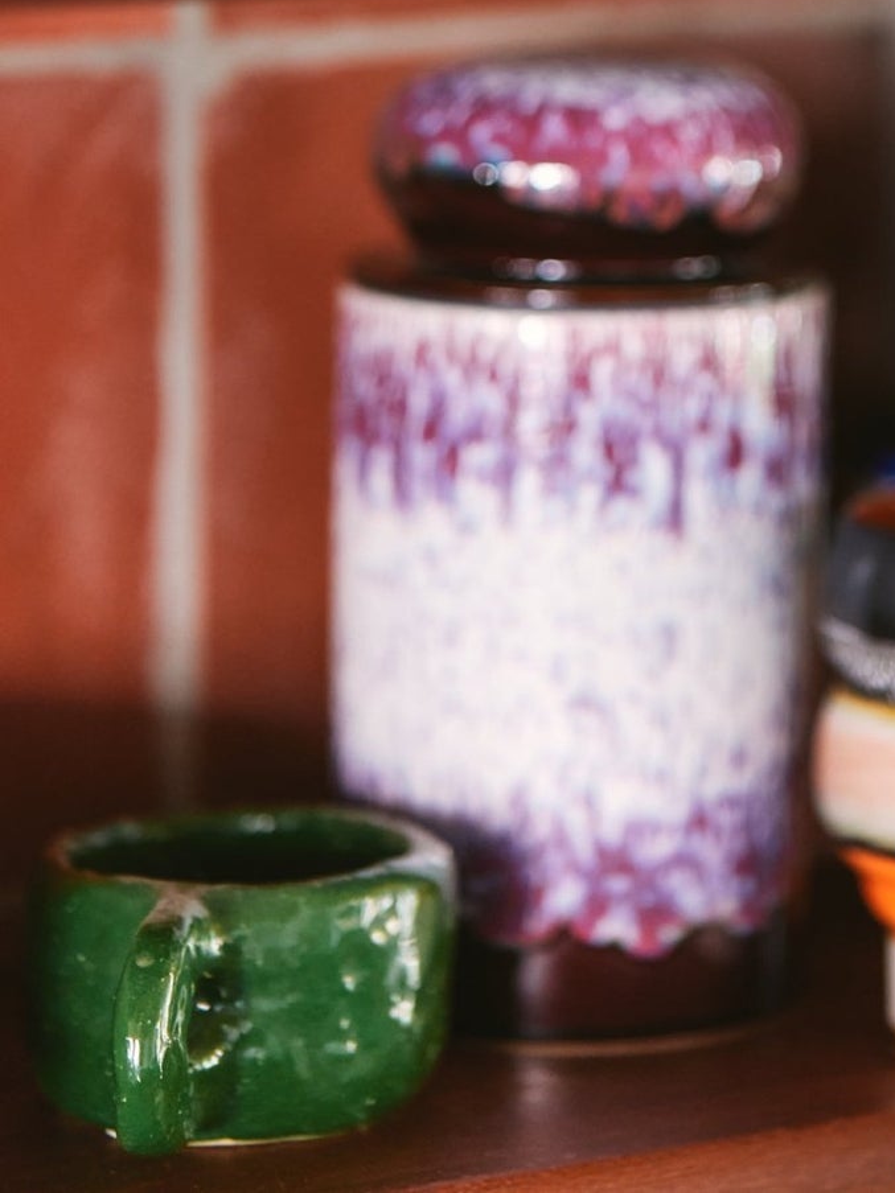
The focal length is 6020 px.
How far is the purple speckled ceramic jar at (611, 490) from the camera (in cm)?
151.3
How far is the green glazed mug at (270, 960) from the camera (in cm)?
144.3
